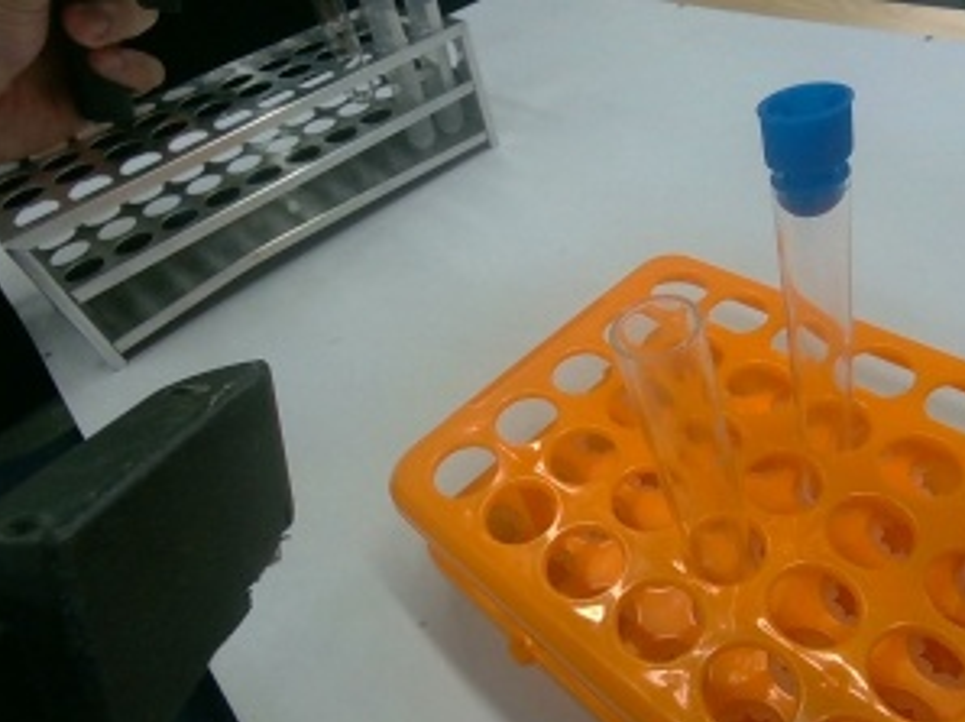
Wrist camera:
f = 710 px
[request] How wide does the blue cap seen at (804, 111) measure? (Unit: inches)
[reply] It's about 0.6 inches across.
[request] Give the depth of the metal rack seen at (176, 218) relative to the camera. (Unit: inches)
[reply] Its depth is about 13.5 inches.
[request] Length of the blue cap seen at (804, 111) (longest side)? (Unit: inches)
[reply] 0.9 inches.
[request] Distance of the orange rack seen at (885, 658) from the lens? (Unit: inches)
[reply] 5.3 inches from the camera.
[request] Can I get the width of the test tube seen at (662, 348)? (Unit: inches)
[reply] Somewhere near 0.5 inches.
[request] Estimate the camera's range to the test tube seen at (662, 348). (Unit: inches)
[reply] 4.4 inches from the camera.
